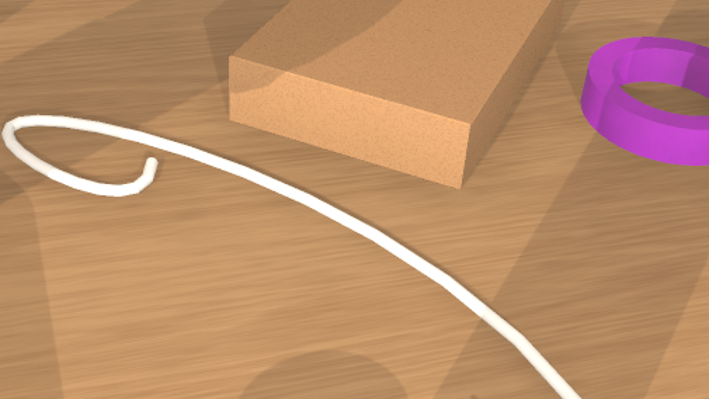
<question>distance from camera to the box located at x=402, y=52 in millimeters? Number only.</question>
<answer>593</answer>
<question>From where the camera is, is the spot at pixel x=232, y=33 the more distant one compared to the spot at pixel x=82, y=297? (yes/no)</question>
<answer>Yes.</answer>
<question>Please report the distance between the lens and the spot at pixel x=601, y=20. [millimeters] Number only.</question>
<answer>731</answer>
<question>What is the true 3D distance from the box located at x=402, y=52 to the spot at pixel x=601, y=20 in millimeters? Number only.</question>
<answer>203</answer>
